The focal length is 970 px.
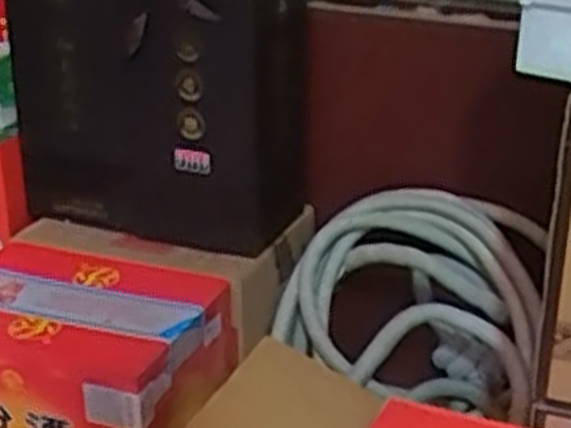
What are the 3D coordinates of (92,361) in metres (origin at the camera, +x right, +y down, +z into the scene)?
(-0.206, 0.159, 1.064)

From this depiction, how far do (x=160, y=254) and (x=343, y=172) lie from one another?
263 millimetres

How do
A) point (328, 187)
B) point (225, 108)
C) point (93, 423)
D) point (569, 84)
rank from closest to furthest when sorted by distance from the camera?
point (569, 84) → point (93, 423) → point (225, 108) → point (328, 187)

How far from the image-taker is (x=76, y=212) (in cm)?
132.5

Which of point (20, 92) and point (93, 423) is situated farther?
point (20, 92)

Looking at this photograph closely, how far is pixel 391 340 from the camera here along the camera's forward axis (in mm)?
1274

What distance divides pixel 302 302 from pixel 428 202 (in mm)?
213

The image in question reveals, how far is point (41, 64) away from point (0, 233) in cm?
24.2

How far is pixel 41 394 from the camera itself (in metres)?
1.073

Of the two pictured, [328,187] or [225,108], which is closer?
[225,108]

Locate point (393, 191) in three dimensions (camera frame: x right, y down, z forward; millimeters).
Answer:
(142, -30, 1278)

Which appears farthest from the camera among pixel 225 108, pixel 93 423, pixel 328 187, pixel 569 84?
pixel 328 187

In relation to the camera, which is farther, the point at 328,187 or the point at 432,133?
the point at 328,187

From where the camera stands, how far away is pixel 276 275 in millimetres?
1296

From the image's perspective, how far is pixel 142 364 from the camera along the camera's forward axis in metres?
1.051

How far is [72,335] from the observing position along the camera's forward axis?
1.101 meters

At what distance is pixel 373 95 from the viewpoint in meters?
1.200

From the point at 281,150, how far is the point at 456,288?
28.4cm

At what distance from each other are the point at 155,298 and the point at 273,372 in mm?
261

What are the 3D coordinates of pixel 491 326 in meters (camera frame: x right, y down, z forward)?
(0.259, 0.142, 1.209)

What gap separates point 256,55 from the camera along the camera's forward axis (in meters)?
1.157

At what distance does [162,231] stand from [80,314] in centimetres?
18.3

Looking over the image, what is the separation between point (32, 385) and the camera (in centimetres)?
107.7
